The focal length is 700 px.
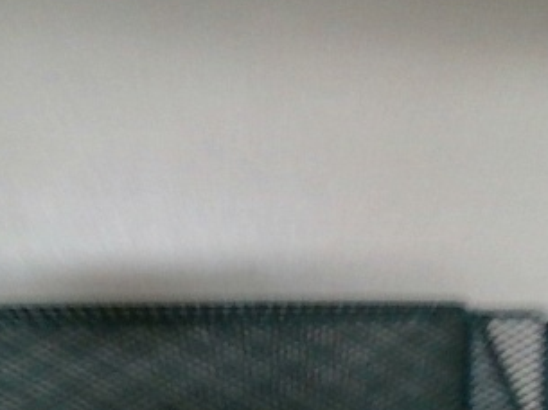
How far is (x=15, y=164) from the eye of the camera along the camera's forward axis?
28.4 centimetres

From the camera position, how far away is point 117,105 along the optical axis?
11.60 inches

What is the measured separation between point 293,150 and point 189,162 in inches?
1.79

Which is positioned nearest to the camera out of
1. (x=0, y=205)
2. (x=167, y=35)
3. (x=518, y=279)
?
(x=0, y=205)

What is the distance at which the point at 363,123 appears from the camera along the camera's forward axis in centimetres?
31.5

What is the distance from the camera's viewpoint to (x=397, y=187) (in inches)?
12.42

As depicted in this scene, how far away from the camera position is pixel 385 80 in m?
0.319

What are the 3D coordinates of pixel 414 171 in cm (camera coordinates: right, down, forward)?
(6.1, -1.4, 31.8)

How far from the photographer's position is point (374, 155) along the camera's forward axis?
1.033 ft

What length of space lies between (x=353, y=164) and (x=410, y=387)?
0.331ft

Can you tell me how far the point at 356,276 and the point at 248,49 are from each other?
0.108 meters

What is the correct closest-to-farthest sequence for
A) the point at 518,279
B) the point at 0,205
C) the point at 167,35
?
the point at 0,205, the point at 167,35, the point at 518,279

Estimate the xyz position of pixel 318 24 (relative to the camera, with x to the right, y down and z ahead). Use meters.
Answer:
(0.019, -0.077, 0.315)

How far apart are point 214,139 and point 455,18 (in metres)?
0.121

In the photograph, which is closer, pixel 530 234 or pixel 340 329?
pixel 340 329

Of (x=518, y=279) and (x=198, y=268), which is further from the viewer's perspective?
(x=518, y=279)

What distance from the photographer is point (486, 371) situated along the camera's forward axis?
302mm

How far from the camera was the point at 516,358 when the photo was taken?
27.8cm

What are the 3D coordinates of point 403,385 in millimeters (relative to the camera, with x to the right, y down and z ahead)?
(57, 79, 303)

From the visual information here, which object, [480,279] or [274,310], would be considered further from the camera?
[480,279]

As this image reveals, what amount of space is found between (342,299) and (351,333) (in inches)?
0.60

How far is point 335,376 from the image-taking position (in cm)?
29.8

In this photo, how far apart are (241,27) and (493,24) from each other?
0.373ft
